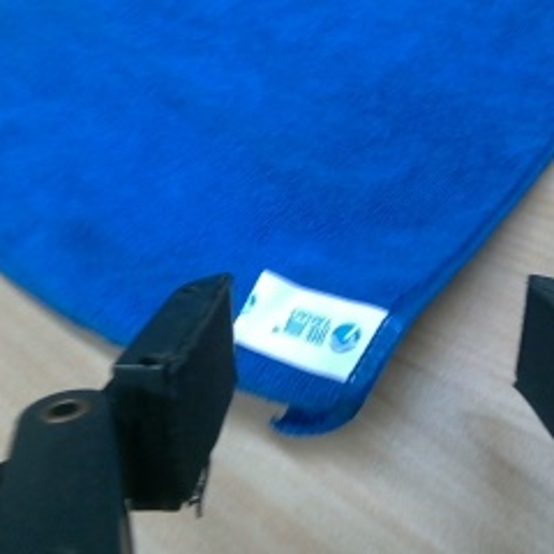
Pushing the white tag to the blue cloth located at (146,144) moves it, in depth from the camera, farther
To place the white tag at the blue cloth located at (146,144), the robot would have to move it horizontally to the left in the image.
The blue cloth located at (146,144) is the target; the vertical direction the white tag needs to travel in the image is up.
